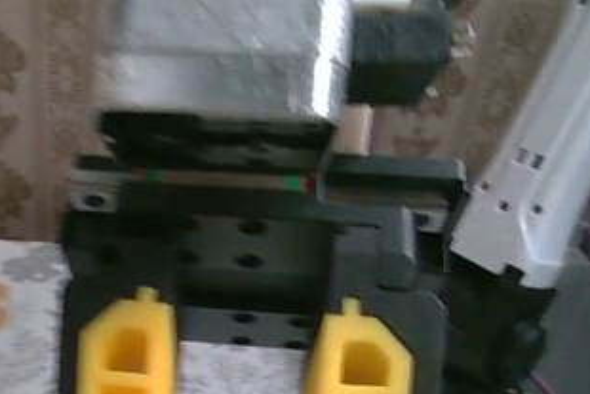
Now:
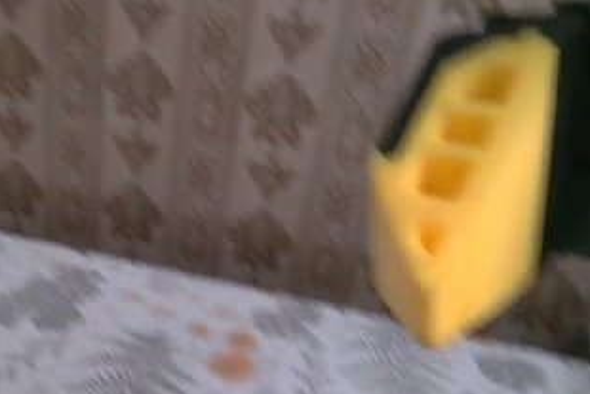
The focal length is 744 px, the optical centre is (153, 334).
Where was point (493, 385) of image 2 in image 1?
hidden
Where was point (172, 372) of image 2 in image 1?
out of view
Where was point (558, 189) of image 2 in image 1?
moved
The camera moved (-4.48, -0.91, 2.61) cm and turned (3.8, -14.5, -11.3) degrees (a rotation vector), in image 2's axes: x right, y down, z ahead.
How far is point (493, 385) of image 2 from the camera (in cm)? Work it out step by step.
Same point in image 1: hidden, so can't triangulate
Depth by eye ≈ 62.3 cm
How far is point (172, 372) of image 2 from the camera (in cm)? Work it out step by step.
Same point in image 1: out of view, so can't triangulate
Depth by eye ≈ 61.1 cm
